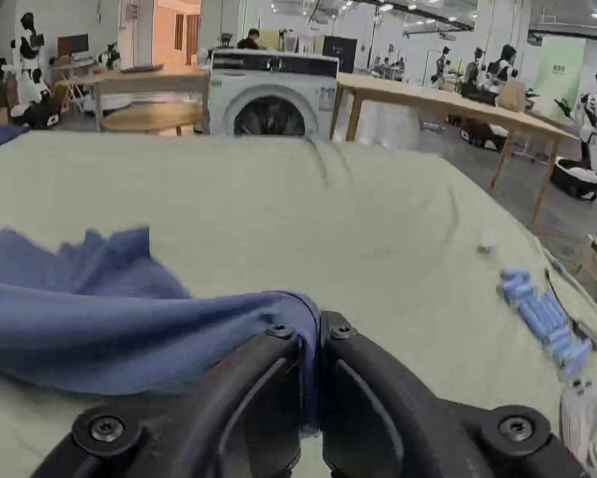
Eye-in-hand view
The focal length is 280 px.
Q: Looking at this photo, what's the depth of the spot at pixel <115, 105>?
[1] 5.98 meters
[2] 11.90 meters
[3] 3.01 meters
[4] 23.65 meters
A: 3
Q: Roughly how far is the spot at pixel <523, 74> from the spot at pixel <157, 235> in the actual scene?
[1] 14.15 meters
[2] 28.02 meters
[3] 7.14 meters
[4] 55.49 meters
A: 3
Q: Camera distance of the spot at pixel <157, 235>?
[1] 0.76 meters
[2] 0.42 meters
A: 2
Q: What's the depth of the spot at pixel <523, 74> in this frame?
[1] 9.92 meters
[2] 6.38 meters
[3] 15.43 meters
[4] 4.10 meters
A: 4
